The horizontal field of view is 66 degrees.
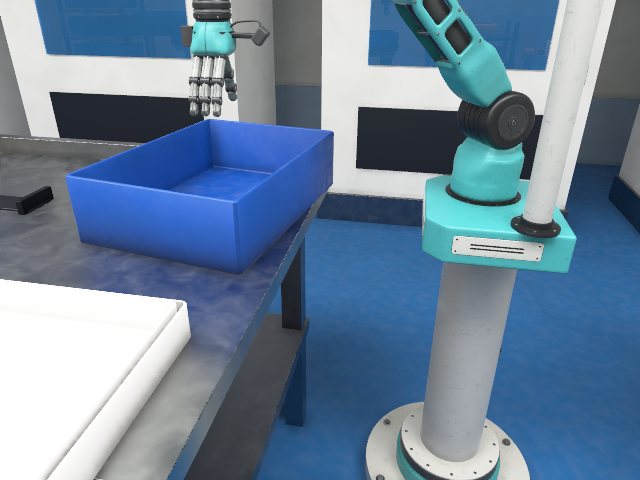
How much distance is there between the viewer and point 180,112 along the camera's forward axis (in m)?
3.09

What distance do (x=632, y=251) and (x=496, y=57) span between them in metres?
2.41

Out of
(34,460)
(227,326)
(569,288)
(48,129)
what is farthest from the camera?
(48,129)

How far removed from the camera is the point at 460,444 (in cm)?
134.2

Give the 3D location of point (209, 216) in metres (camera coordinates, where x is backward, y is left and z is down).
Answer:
(-0.829, 0.185, -0.039)

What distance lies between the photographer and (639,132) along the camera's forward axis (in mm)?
3188

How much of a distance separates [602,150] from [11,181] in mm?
4368

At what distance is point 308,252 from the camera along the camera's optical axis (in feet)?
9.11

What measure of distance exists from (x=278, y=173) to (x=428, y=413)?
835mm

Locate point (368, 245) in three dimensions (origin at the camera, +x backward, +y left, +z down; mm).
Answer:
(-2857, -280, 32)

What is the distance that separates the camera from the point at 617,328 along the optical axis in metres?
2.16

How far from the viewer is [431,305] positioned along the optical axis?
231.1 centimetres

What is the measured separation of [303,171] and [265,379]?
570mm

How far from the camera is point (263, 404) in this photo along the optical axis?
3.975 feet

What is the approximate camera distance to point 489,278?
110.8 centimetres

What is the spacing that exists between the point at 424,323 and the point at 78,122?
2585 mm

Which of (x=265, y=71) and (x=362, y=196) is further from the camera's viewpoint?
(x=265, y=71)

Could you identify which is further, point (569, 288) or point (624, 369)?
point (569, 288)

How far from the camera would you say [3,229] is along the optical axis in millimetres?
1026

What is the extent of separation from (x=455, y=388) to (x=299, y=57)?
3.76 m

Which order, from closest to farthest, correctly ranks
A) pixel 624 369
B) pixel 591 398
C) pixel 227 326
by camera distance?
pixel 227 326 → pixel 591 398 → pixel 624 369

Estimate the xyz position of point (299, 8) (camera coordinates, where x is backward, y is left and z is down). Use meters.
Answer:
(-4.219, 0.175, -1.976)

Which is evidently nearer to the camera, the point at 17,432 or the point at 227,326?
the point at 17,432
